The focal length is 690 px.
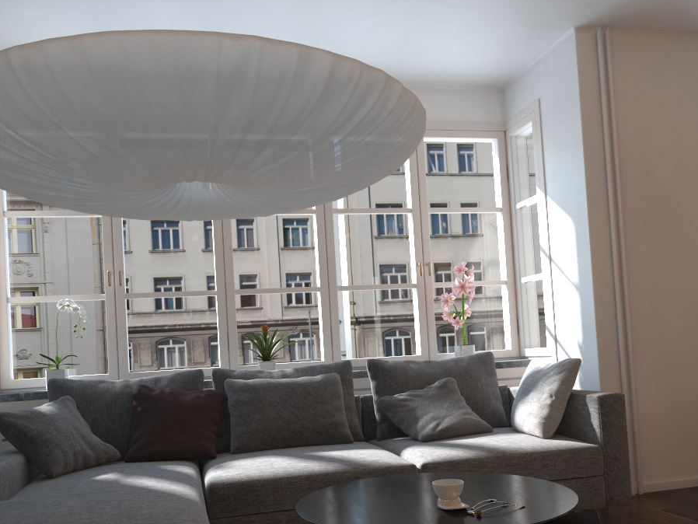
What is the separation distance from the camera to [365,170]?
2.17 meters

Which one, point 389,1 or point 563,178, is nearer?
point 389,1

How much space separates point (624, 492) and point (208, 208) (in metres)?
2.44

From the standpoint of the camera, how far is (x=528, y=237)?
3050cm

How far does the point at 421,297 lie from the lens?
481cm

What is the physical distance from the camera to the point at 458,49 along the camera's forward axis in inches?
176

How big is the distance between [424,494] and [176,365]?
58595 millimetres

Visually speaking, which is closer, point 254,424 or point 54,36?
point 254,424

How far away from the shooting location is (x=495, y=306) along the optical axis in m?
53.1

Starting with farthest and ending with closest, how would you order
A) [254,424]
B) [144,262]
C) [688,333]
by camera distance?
1. [144,262]
2. [688,333]
3. [254,424]

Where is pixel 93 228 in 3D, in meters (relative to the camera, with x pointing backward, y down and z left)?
(-58.62, -2.75, 21.60)

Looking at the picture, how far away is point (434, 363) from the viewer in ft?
13.6

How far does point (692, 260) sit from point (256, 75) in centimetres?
355

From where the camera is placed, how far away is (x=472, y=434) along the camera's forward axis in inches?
145

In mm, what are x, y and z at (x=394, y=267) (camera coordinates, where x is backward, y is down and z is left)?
(-55191, 430, -3635)

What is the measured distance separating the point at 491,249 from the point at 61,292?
117ft

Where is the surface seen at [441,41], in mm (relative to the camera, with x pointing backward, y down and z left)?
(-4342, -1336, -566)

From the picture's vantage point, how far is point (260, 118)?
170 centimetres

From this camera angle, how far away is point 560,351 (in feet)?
14.5

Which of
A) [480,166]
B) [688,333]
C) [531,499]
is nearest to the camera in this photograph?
[531,499]

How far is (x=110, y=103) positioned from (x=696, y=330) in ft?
12.5

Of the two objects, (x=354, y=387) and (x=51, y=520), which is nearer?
(x=51, y=520)

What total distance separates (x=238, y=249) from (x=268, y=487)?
2252 inches
